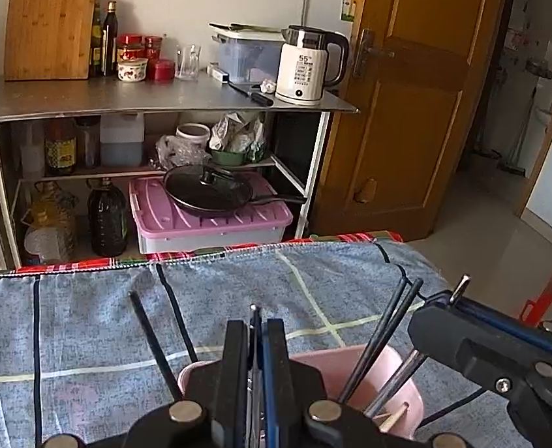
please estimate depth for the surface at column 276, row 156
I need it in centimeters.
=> Around 162.3 centimeters.
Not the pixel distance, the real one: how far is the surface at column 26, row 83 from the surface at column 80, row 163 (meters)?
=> Around 0.360 meters.
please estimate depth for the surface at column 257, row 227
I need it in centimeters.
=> Around 133.1 centimeters.
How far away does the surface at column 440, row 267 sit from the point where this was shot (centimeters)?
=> Around 189.0 centimeters.
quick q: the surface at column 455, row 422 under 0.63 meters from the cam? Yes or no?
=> Yes.
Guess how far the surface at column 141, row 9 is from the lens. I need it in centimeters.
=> Around 121.8 centimeters.
